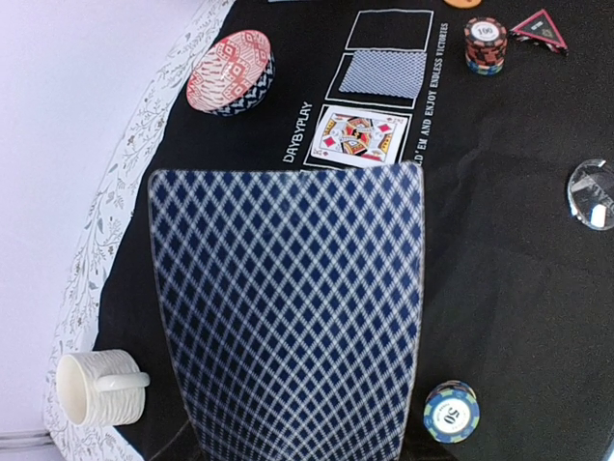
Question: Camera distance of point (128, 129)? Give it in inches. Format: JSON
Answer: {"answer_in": 19.5}

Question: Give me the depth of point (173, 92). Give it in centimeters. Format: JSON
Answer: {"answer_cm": 46.5}

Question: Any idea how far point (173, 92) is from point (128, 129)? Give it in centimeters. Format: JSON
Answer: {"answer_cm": 11.0}

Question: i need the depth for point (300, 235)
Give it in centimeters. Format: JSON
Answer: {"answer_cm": 6.0}

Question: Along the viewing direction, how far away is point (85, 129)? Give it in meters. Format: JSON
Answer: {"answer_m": 0.439}

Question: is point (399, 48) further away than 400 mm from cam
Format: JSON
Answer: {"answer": false}

